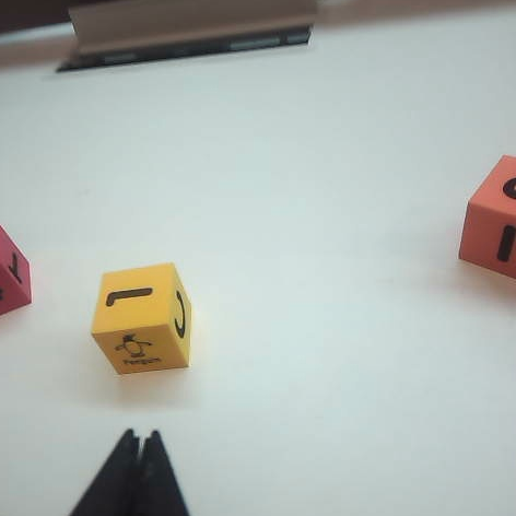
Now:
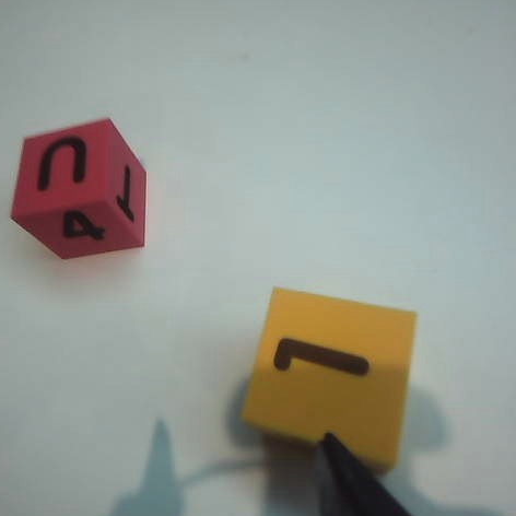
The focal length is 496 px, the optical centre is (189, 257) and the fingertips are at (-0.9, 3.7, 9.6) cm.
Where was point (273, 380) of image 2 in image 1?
[106, 311]
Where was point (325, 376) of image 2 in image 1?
[131, 301]
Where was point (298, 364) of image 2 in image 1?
[118, 301]
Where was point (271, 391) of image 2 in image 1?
[105, 316]
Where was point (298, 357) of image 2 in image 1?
[118, 298]
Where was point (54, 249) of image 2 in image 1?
out of view
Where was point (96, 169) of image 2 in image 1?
out of view
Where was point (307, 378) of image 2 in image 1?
[123, 305]
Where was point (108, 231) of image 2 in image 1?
[5, 291]
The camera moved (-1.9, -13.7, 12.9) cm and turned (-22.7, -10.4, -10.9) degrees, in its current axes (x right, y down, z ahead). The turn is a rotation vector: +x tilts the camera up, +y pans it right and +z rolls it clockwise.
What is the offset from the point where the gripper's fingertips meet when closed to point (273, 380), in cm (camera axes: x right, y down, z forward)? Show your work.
Match in image 1: (106, 311)
Lens distortion: small
Without the rotation = (106, 311) rotated by (22.7, 10.4, 10.9) degrees = (206, 103)
Parallax in y = 103 - 380 = -277 px
Pixels from centre = 103 - 257 = -154 px
Depth = (focal length * move down - pixels from centre * move ahead) / parallax = (496 * (-13.7) - (-154) * 12.9) / (-277) = (-6795.2 - (-1986.6)) / (-277) = -4808.6 / (-277) = 17.4 cm
Right of the camera = (x - centre x) * depth / focal length = (273 - 189) * 17.4 / 496 = 2.9 cm
Down from the camera = (y - centre y) * depth / focal length = (380 - 257) * 17.4 / 496 = 4.3 cm
Offset = (right, down, depth) - fingertips = (2.9, 4.3, 17.4) - (-0.9, 3.7, 9.6) = (3.8, 0.6, 7.8) cm
Between the fingers? no
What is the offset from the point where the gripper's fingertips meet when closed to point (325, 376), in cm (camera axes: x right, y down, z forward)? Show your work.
Match in image 1: (131, 301)
Lens distortion: small
Without the rotation = (131, 301) rotated by (22.7, 10.4, 10.9) degrees = (233, 97)
Parallax in y = 97 - 376 = -279 px
Pixels from centre = 97 - 257 = -160 px
Depth = (focal length * move down - pixels from centre * move ahead) / parallax = (496 * (-13.7) - (-160) * 12.9) / (-279) = (-6795.2 - (-2064)) / (-279) = -4731.2 / (-279) = 17.0 cm
Right of the camera = (x - centre x) * depth / focal length = (325 - 189) * 17.0 / 496 = 4.7 cm
Down from the camera = (y - centre y) * depth / focal length = (376 - 257) * 17.0 / 496 = 4.1 cm
Offset = (right, down, depth) - fingertips = (4.7, 4.1, 17.0) - (-0.9, 3.7, 9.6) = (5.6, 0.4, 7.4) cm
Between the fingers? no
